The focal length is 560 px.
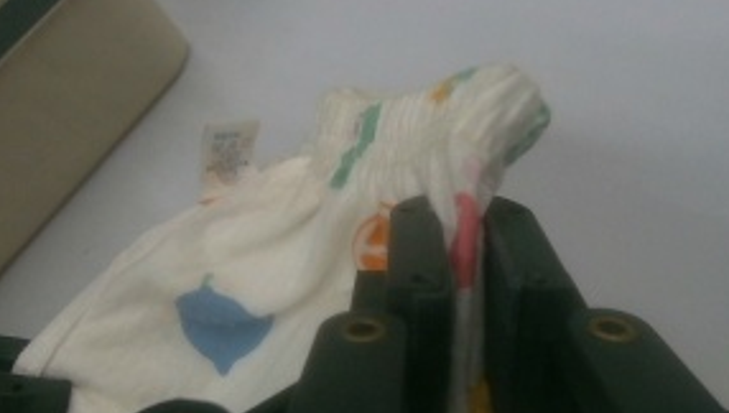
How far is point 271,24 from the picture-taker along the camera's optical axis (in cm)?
32.3

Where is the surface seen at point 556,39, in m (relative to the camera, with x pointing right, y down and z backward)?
(0.082, -0.071, -0.230)

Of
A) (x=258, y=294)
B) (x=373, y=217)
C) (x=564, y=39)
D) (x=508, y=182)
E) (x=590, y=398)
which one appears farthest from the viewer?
(x=564, y=39)

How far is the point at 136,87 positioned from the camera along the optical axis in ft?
1.045

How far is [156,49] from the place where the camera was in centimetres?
31.8

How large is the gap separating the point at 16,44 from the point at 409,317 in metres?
0.269

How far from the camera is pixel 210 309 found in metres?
0.146

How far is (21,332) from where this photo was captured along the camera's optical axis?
28.3cm

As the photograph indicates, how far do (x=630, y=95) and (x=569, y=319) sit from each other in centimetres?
16.3

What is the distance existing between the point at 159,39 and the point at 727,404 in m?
0.313

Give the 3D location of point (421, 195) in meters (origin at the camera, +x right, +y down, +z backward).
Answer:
(0.011, -0.002, -0.104)

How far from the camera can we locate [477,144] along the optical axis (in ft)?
0.303

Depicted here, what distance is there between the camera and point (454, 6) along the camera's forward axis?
26.7 cm

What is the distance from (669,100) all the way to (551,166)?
0.049 meters

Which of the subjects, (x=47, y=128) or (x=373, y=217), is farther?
(x=47, y=128)

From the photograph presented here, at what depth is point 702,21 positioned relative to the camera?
0.671ft

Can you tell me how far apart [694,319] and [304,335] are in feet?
0.381

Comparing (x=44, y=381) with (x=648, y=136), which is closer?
(x=44, y=381)

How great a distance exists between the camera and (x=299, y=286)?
5.30 inches

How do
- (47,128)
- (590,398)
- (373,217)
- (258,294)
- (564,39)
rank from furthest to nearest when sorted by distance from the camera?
(47,128), (564,39), (258,294), (373,217), (590,398)

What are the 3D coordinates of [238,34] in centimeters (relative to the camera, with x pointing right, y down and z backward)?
(-7.4, -10.2, -33.2)

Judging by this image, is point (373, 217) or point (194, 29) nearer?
point (373, 217)

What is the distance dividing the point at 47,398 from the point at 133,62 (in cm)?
21.6
